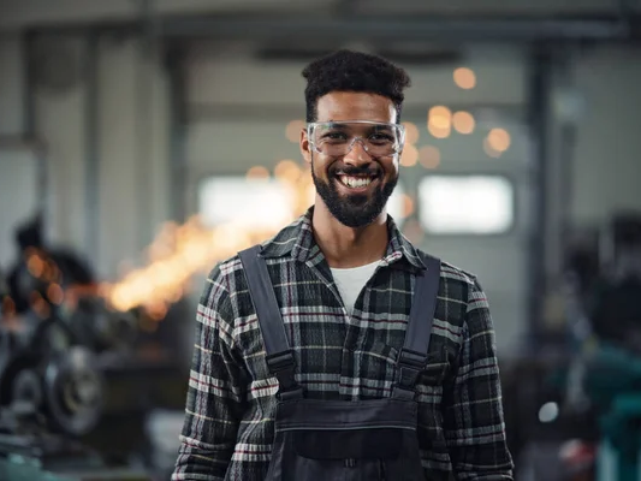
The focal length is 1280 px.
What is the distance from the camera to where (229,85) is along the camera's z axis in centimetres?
1240

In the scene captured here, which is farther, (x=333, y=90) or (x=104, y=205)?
(x=104, y=205)

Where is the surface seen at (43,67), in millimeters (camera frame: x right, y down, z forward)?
(-2551, -1592, 11846)

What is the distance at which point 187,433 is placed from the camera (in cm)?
175

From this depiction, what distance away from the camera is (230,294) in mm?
1745

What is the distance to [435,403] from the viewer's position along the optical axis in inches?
67.6

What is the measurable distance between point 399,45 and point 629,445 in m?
7.87

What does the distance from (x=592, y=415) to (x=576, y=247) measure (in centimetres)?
488

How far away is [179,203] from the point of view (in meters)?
12.2

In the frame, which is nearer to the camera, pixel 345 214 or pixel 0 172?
pixel 345 214

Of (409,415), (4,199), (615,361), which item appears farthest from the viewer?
(4,199)

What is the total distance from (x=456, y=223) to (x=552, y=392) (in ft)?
19.2

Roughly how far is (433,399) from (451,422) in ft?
0.23

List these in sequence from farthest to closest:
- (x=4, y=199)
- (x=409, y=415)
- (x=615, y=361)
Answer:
(x=4, y=199) → (x=615, y=361) → (x=409, y=415)

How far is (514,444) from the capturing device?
5.13 metres

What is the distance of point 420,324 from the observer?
170cm

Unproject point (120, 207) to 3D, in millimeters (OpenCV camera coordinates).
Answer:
(-1873, -310, 12042)

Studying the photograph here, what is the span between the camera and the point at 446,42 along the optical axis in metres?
11.2

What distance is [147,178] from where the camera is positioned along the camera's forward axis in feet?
39.8

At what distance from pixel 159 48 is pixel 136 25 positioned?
13.5 inches

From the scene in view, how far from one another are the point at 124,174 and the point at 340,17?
102 inches

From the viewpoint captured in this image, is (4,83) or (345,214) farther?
(4,83)

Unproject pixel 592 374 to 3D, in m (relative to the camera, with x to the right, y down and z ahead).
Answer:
(1.21, 0.60, 5.68)
